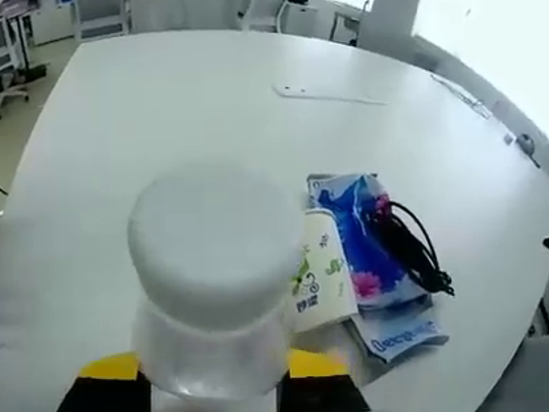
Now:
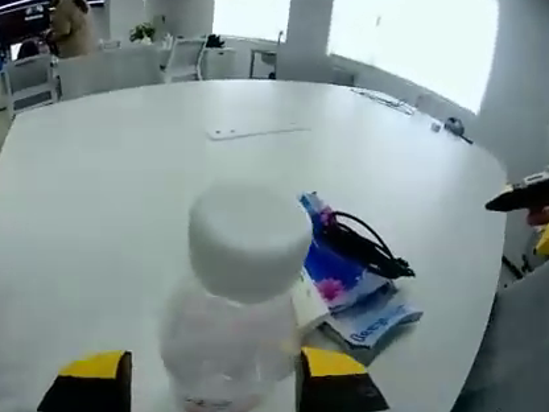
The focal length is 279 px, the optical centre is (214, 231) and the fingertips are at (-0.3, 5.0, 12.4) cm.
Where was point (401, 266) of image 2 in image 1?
[444, 280]
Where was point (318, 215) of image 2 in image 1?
[374, 201]
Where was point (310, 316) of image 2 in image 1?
[334, 311]
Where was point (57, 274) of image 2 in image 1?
[88, 208]
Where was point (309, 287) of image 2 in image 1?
[343, 279]
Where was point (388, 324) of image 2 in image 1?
[412, 341]
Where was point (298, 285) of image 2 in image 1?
[331, 275]
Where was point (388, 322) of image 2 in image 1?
[413, 339]
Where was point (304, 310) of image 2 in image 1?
[329, 304]
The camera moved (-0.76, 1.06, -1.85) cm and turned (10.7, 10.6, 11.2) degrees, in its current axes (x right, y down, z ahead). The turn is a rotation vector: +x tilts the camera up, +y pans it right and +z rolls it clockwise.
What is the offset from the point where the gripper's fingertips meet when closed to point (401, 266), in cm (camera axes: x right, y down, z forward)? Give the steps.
Match in image 1: (444, 280)
Lens distortion: too large to triangulate
Estimated depth ≈ 23.8 cm
Right of the camera ≈ 19.2 cm
Down from the camera ≈ 3.5 cm
From the fingertips = (right, down, depth) - fingertips = (19.2, 3.5, 23.8) - (-0.3, 5.0, 12.4) = (19.5, -1.5, 11.4) cm
Between the fingers? no
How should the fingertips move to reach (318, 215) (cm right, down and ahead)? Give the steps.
Match in image 1: (374, 201)
Lens distortion: too large to triangulate
Estimated depth ≈ 30.5 cm
Right of the camera ≈ 12.0 cm
Down from the camera ≈ -1.8 cm
From the fingertips = (right, down, depth) - fingertips = (12.0, -1.8, 30.5) - (-0.3, 5.0, 12.4) = (12.3, -6.8, 18.1) cm
Between the fingers? no
